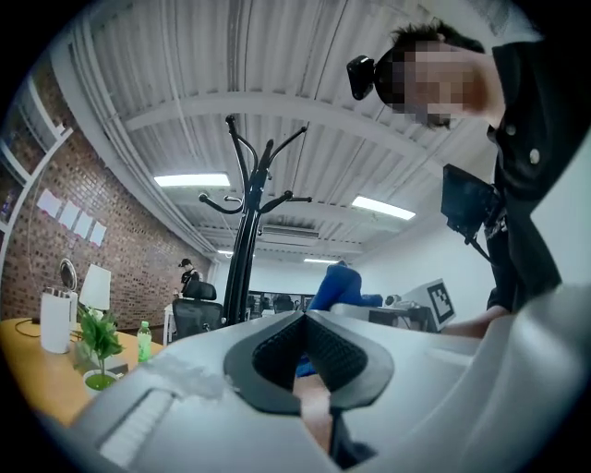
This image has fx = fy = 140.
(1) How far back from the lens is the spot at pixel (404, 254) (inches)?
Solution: 115.2 inches.
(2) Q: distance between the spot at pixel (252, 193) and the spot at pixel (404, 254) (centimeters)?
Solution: 370.3 centimeters.
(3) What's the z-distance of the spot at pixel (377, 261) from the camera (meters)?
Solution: 3.876 meters.
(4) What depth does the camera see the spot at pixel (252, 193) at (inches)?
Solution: 14.4 inches.
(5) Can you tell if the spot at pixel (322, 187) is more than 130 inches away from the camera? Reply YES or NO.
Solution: NO.
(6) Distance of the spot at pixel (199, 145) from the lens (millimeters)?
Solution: 1503 millimeters.
